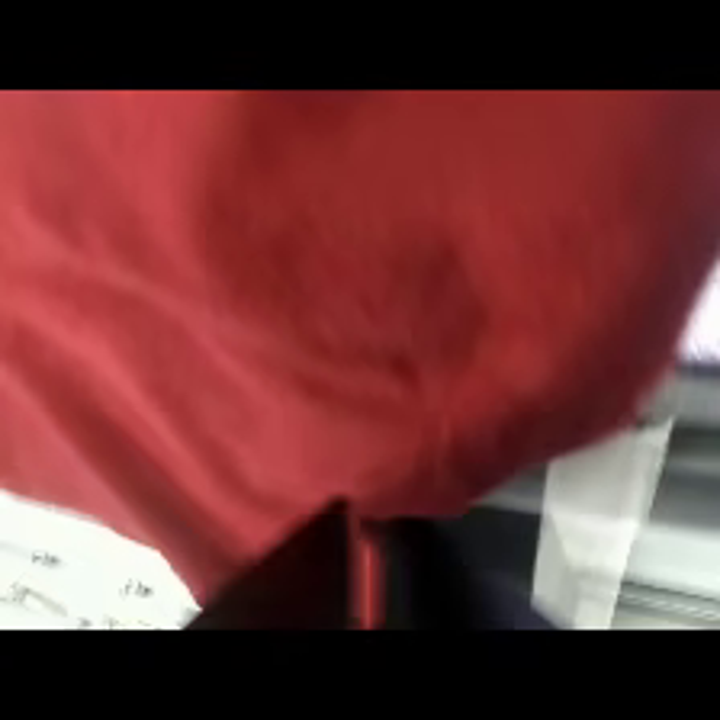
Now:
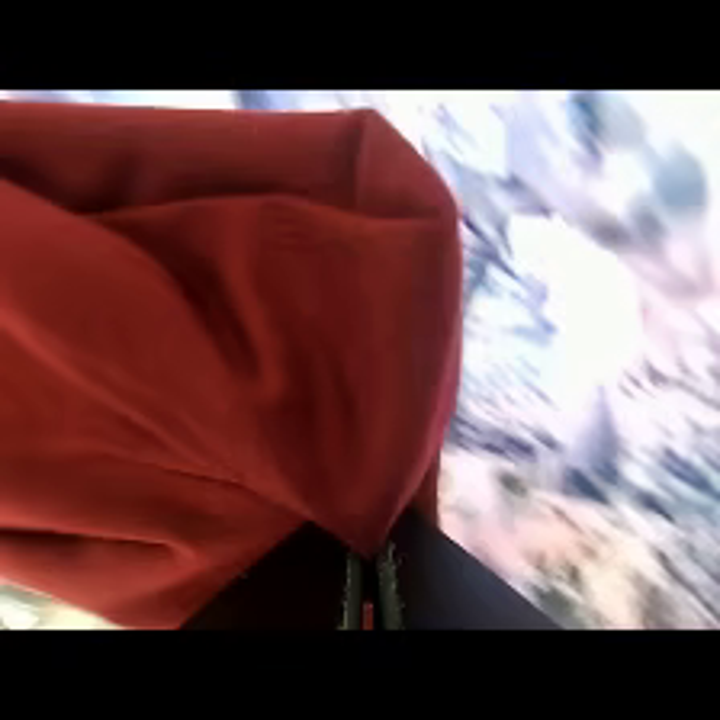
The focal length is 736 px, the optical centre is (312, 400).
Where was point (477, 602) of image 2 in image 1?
on the gripper
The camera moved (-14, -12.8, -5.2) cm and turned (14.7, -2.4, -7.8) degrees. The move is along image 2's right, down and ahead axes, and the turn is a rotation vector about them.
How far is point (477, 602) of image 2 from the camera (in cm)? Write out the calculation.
Match in image 1: it moves with the camera, so can't triangulate
Estimated depth ~ 10.9 cm
